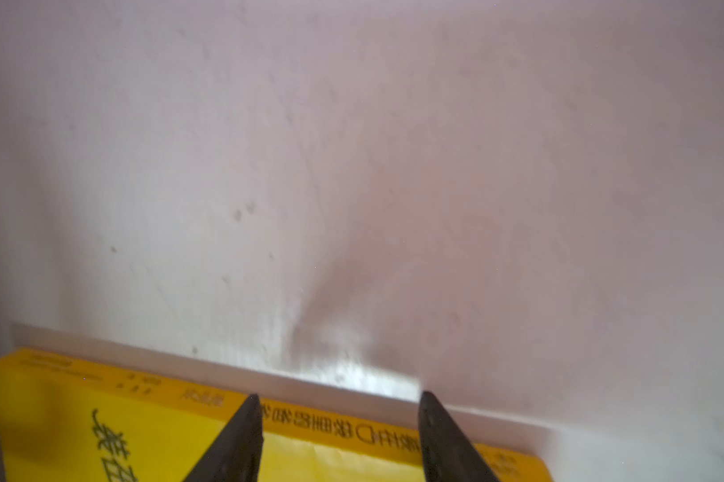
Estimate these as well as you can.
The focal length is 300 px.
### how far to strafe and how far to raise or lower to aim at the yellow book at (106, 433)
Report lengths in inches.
The planar move that aligns the end effector with the yellow book at (106, 433) is 3.6 in left and 0.9 in down.

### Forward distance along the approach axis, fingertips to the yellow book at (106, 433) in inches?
The axial distance from the jaws to the yellow book at (106, 433) is 0.3 in.

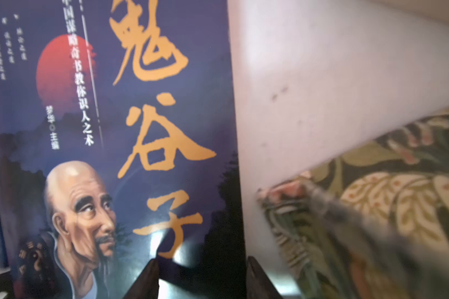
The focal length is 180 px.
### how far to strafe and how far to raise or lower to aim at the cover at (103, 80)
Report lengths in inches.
The planar move that aligns the end effector with the cover at (103, 80) is 2.1 in left and 3.2 in up.

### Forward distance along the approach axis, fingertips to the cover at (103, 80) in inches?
The axial distance from the jaws to the cover at (103, 80) is 1.5 in.

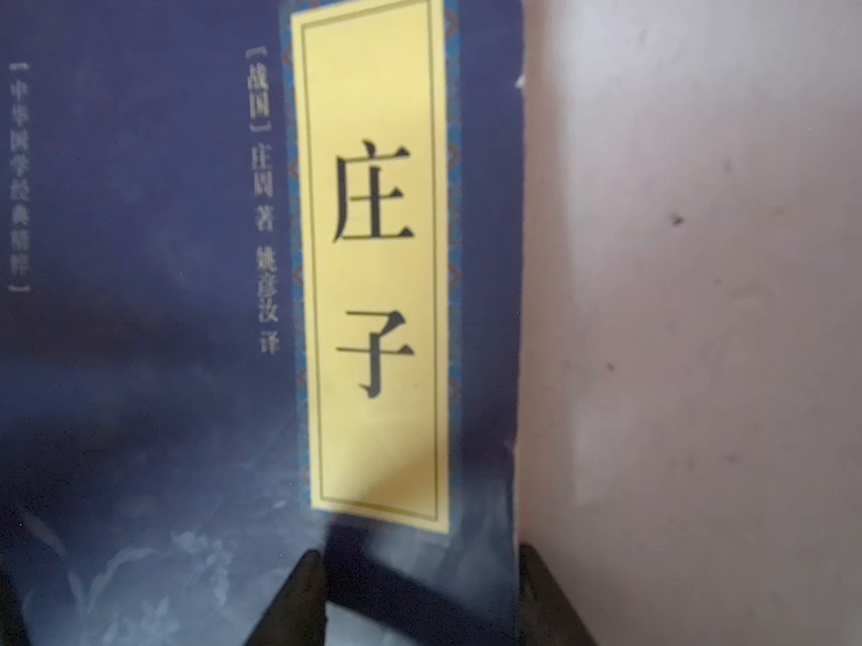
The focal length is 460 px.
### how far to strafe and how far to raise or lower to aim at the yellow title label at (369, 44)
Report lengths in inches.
The planar move that aligns the end effector with the yellow title label at (369, 44) is 0.5 in left and 3.6 in up.

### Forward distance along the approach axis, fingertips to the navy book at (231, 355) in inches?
The axial distance from the jaws to the navy book at (231, 355) is 1.1 in.

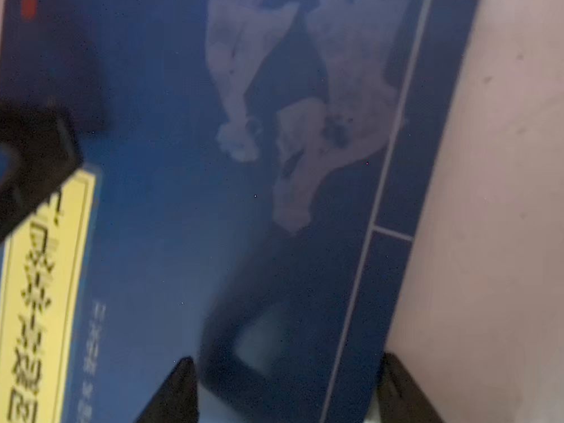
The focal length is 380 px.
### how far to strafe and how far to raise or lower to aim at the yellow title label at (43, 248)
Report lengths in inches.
The planar move that aligns the end effector with the yellow title label at (43, 248) is 3.3 in left and 0.3 in up.

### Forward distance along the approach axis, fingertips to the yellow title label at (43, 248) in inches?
The axial distance from the jaws to the yellow title label at (43, 248) is 1.4 in.

